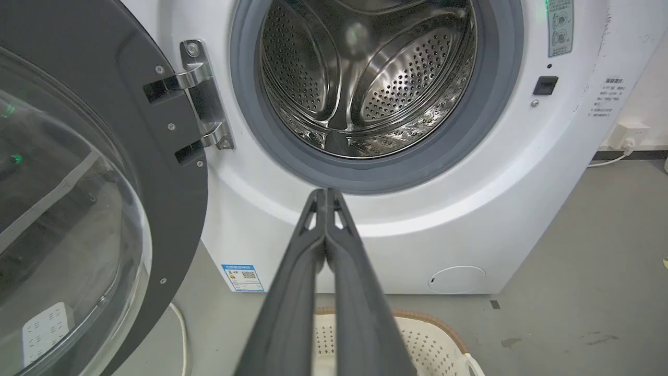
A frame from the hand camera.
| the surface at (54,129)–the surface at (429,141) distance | 43.7 cm |
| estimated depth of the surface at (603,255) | 62.8 cm |
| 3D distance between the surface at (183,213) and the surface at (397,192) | 30.6 cm |
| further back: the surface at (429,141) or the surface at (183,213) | the surface at (429,141) |
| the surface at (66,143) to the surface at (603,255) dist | 105.8 cm |
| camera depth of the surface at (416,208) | 42.0 cm |
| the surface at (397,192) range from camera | 40.7 cm |
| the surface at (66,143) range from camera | 20.7 cm |
